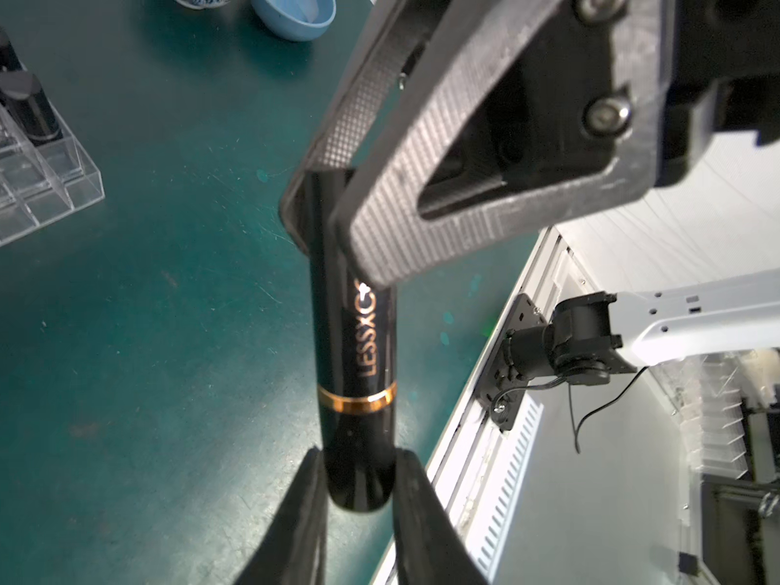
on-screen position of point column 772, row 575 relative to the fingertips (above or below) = Below.
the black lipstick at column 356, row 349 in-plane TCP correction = Left by 0.2 cm, up by 4.0 cm.
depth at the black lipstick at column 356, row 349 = 7.8 cm.
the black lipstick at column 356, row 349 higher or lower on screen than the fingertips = Higher.
